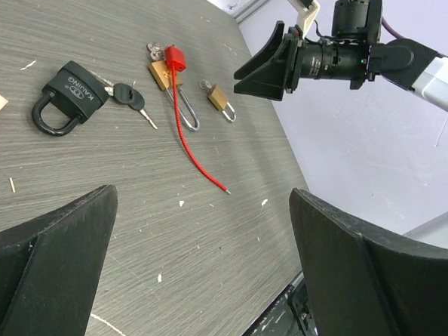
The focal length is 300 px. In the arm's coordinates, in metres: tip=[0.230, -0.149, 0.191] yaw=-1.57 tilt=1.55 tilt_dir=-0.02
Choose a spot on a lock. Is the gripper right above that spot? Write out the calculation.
Lock: pixel (75, 90)
Spot straight below the gripper: (46, 267)
Offset right in the image ≈ -0.040 m, ignoring height (the point only appears right of the landing spot because of the viewpoint)
Offset up in the image ≈ 0.167 m
Image right, in the arm's axes = (cos(yaw), sin(yaw)) = (cos(-1.57), sin(-1.57)) = (0.001, -1.000)
Image up, in the arm's axes = (-sin(yaw), cos(yaw)) = (1.000, 0.001)
Move = offset right × image right + offset up × image up = -0.040 × (0.001, -1.000) + 0.167 × (1.000, 0.001) = (0.167, 0.040) m
Target = tip + move = (0.230, -0.149) + (0.167, 0.040) = (0.397, -0.109) m
Distance to move = √(0.167² + 0.040²) = 0.172 m
Lined up (within 0.02 m)? 0.172 ≥ 0.02, so no
